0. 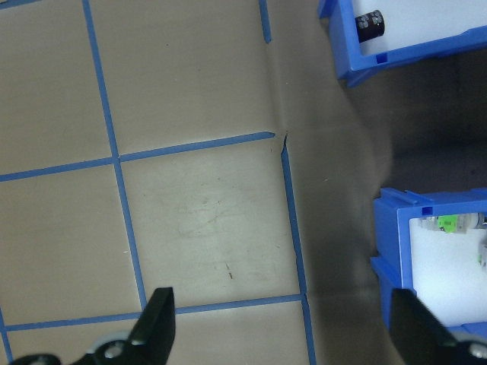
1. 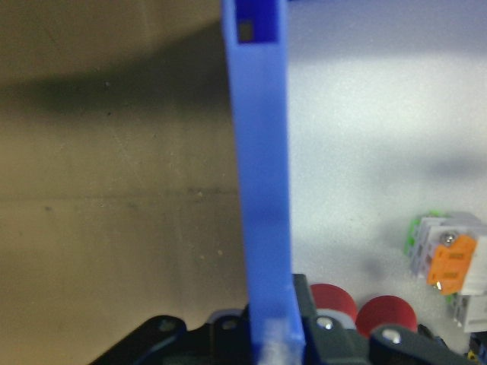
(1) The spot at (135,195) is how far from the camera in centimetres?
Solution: 24.7
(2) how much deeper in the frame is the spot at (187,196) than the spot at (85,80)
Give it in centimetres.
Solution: 3.3
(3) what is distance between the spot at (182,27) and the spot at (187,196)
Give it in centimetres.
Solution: 11.0
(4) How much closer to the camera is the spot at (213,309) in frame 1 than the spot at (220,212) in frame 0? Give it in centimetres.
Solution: 38.6
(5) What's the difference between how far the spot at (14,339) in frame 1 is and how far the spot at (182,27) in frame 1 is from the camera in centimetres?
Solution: 8.4
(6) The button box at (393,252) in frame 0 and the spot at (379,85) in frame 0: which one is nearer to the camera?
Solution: button box at (393,252) in frame 0
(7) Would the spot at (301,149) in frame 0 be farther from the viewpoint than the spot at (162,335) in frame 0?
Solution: Yes.
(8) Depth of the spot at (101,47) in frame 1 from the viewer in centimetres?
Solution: 20.9
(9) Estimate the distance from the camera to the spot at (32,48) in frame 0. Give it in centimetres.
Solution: 50.6
